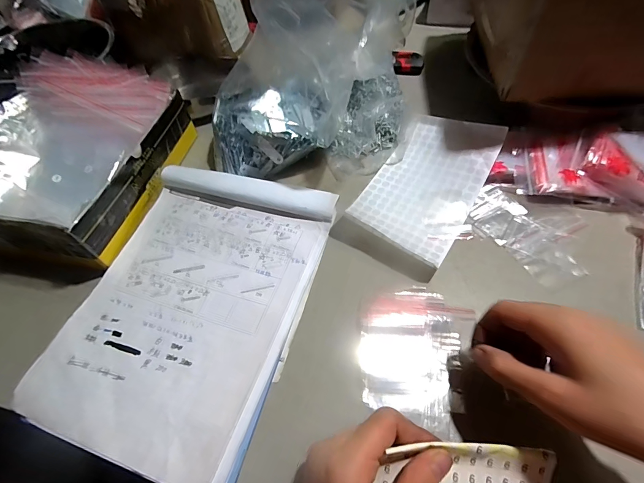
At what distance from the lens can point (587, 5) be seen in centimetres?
32.4

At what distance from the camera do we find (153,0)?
20.42 inches

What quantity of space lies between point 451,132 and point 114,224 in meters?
0.422

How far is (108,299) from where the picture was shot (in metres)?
0.355

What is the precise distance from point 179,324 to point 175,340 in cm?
1.7

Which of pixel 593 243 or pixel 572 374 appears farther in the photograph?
pixel 593 243

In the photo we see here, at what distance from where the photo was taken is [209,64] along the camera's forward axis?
0.586 meters

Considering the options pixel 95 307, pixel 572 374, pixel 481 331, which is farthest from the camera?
pixel 95 307

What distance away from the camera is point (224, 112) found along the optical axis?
0.440 metres

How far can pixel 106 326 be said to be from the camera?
1.109ft

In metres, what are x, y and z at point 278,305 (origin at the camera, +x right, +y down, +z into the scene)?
(-0.045, 0.066, 0.340)

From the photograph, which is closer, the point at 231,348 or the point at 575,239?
the point at 231,348

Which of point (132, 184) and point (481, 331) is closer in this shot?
point (481, 331)

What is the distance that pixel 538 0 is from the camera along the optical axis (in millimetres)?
335

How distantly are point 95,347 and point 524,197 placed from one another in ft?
1.596

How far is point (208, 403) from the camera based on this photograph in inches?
11.21

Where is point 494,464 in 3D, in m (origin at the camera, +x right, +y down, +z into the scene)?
(0.121, 0.158, 0.235)

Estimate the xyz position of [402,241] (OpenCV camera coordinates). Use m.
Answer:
(0.090, 0.001, 0.386)

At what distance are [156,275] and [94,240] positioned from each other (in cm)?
7.0

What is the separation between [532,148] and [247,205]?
347 millimetres

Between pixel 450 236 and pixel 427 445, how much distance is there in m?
0.230

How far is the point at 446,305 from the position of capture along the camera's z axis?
1.098 feet

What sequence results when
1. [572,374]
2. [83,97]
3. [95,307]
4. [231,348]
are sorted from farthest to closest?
[83,97], [95,307], [231,348], [572,374]
